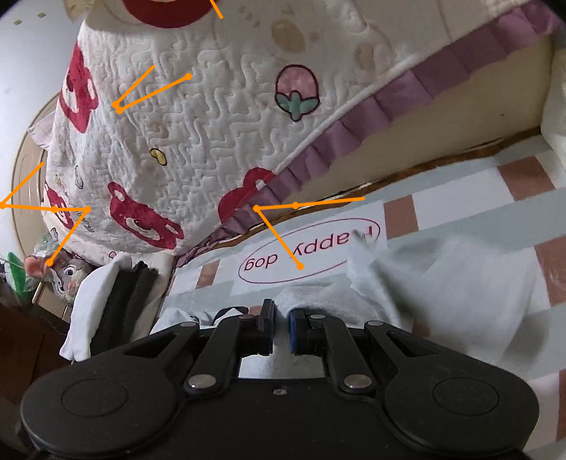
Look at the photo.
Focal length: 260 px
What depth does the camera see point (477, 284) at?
About 0.215 meters

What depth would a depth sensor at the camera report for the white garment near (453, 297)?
About 0.227 meters

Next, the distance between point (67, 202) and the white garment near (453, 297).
About 1.008 meters

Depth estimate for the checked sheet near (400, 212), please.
About 0.334 meters

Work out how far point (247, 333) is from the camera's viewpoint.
About 0.093 meters

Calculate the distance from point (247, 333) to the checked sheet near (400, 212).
About 0.309 meters

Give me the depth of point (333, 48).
About 0.237 meters

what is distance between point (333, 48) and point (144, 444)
About 0.345 meters

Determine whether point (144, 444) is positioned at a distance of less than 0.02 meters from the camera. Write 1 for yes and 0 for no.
0

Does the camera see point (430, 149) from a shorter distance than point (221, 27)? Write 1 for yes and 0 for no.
0

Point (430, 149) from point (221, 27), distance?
About 0.328 meters

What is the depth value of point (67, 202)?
About 0.665 meters

